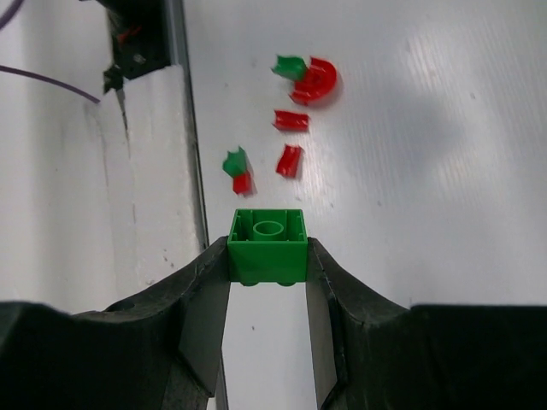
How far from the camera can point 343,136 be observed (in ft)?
1.073

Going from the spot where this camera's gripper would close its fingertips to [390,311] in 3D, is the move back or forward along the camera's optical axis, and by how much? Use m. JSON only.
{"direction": "back", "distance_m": 0.080}

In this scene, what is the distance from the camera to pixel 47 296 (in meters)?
0.469

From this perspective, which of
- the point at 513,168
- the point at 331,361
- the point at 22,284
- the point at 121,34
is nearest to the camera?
the point at 331,361

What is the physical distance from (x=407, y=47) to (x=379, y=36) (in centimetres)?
3.0

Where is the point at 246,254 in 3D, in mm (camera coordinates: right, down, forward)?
(-13, 20, 132)

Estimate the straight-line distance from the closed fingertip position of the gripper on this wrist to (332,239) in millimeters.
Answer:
181

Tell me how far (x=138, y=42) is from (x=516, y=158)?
442mm

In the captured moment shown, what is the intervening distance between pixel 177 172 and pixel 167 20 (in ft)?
0.651

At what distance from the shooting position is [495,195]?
27.4cm

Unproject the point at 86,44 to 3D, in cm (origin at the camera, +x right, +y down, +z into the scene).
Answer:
(-28.9, -23.6, 49.5)

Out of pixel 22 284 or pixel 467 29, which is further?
pixel 22 284

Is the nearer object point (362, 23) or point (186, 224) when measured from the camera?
point (362, 23)

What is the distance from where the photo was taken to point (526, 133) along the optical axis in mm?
270

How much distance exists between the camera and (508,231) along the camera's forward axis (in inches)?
10.54

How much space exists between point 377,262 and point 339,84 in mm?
177

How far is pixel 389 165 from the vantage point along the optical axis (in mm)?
308

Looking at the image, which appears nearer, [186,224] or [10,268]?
[186,224]

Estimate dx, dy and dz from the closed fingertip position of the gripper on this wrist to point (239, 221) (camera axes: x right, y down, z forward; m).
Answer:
(-0.013, -0.010, 0.003)

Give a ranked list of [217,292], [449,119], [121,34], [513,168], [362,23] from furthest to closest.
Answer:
[121,34] → [362,23] → [449,119] → [513,168] → [217,292]

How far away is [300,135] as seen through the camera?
1.128 ft

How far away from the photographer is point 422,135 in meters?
0.300

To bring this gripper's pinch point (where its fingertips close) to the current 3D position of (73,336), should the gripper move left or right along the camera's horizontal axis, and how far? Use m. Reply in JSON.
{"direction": "left", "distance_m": 0.020}

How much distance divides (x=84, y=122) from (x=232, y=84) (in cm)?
25.0

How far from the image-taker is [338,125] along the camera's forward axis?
1.082 feet

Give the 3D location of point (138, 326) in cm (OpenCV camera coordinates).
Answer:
(-2.2, 1.9, 5.2)

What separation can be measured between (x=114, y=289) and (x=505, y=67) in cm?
48.2
